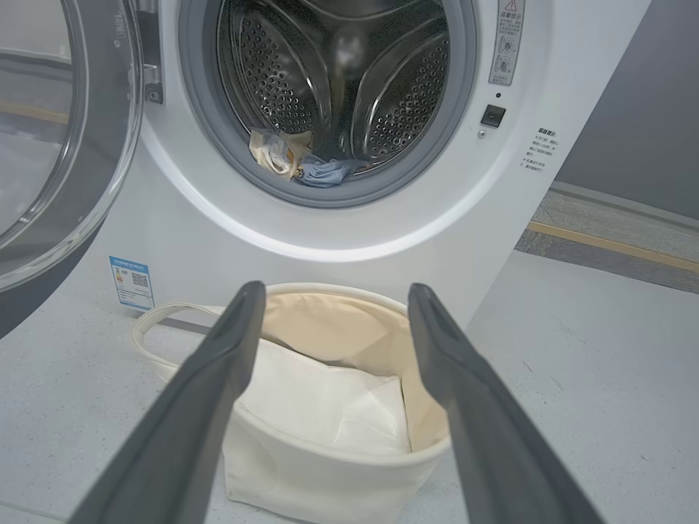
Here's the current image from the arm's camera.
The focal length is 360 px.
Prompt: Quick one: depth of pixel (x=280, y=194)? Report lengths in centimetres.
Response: 49.8cm

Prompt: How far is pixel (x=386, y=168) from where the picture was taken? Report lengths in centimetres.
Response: 46.9cm

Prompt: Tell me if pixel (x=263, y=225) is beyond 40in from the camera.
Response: Nope

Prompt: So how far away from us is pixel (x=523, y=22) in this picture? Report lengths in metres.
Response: 0.350m

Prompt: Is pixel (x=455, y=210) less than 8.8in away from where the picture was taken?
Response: Nope

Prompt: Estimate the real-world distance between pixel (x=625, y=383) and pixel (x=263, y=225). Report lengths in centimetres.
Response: 90.3cm

